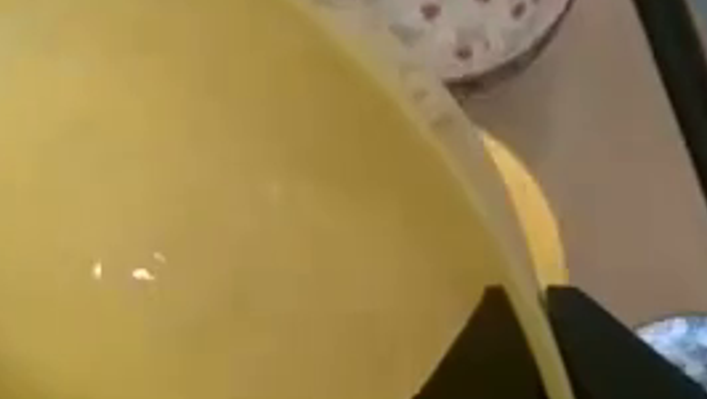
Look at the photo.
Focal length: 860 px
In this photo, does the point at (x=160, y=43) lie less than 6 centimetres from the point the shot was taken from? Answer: no
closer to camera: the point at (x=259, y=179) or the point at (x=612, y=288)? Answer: the point at (x=259, y=179)
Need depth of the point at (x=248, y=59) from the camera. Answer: about 13.1 centimetres
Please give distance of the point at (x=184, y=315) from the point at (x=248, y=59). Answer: about 4.6 centimetres
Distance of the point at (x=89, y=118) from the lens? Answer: about 14.4 centimetres
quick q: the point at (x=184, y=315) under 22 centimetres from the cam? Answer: yes
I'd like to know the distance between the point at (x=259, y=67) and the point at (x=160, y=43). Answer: about 1.6 centimetres
